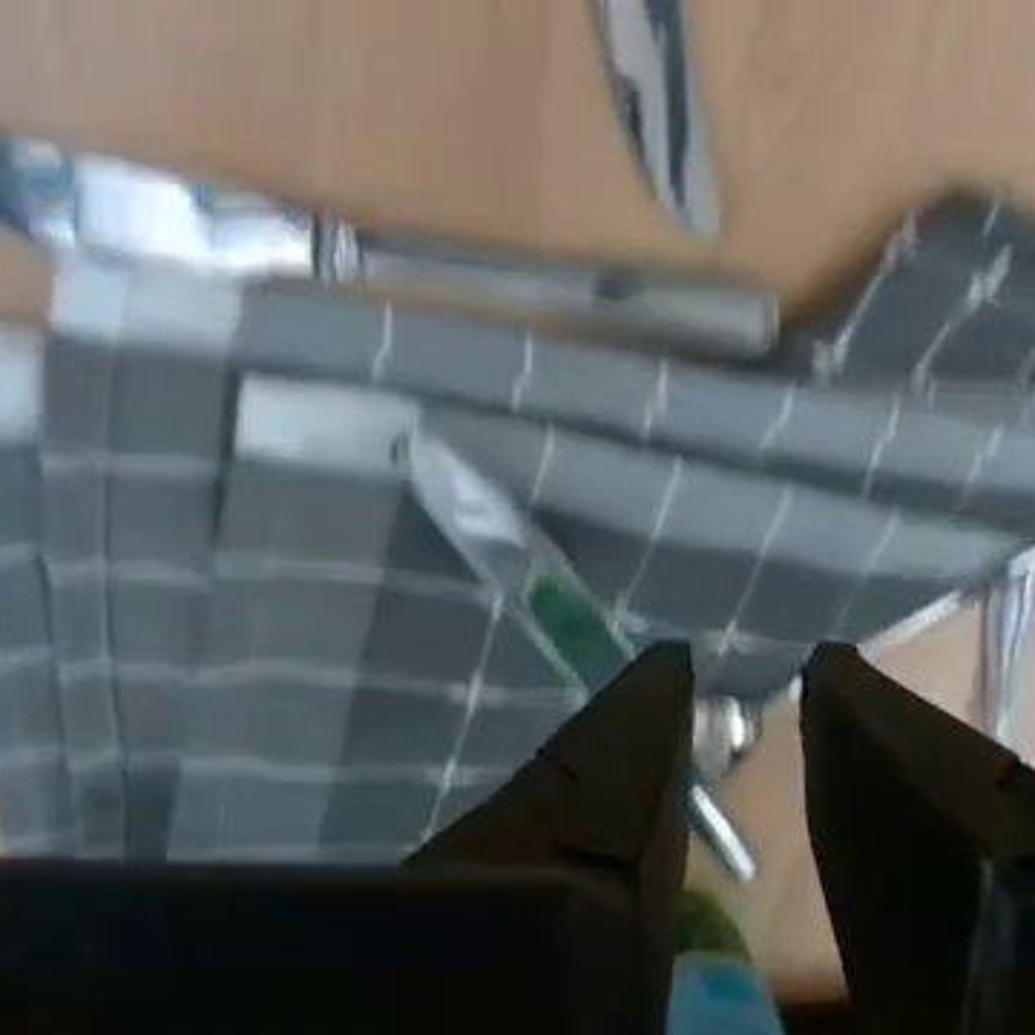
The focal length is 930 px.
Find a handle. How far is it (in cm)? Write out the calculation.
Position in the image: (705, 314)
Opposite edges: (317, 239), (774, 329)
Size in pixels = √((774 - 317)² + (329 - 239)²) = 466 px
Real size ≈ 11.4 cm
Depth = focal length × real size / size in pixels = 930 × 11.4 / 466 = 22.8 cm
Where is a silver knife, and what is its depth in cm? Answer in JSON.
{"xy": [104, 205], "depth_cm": 19.2}
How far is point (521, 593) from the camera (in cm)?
24.6
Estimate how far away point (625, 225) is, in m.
0.23
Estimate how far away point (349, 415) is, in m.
0.22
